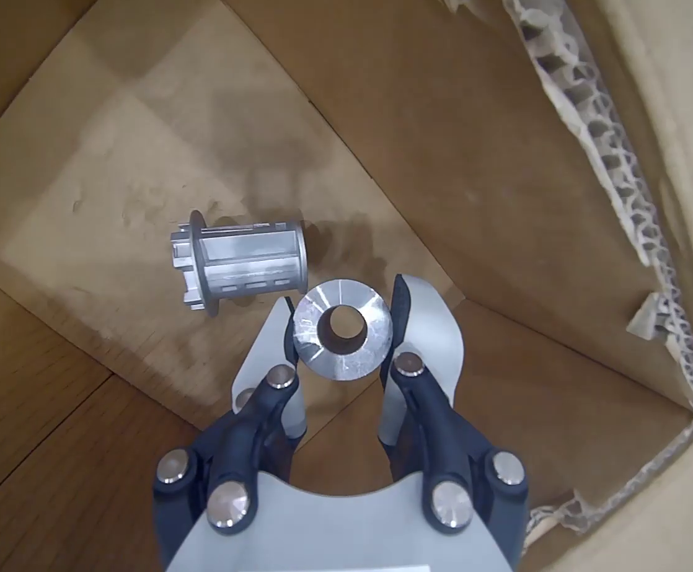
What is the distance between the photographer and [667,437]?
9.7 centimetres

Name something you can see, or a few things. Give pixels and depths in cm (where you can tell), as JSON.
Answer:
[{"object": "box", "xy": [525, 206]}, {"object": "flange", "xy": [240, 261], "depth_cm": 16.0}]

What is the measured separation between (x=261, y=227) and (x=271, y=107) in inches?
3.21

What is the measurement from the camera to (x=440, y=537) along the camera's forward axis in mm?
61

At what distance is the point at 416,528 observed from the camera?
0.061 m

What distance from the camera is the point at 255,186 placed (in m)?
0.197

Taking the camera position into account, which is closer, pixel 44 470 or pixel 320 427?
pixel 44 470

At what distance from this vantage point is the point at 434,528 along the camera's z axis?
6.1 centimetres

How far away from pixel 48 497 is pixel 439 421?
173 millimetres

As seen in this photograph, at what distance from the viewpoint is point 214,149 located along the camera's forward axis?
0.187 meters

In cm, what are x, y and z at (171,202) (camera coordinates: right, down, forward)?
(-11.2, -5.2, 19.1)

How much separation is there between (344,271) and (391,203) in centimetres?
6.0

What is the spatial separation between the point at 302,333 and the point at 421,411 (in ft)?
0.171

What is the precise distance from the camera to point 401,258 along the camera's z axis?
22.6 centimetres

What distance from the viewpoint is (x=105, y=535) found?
13.0 cm

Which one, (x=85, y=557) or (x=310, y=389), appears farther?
(x=310, y=389)

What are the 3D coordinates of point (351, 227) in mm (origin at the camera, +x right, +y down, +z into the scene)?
(3, -39, 214)

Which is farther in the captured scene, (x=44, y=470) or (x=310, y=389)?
(x=310, y=389)
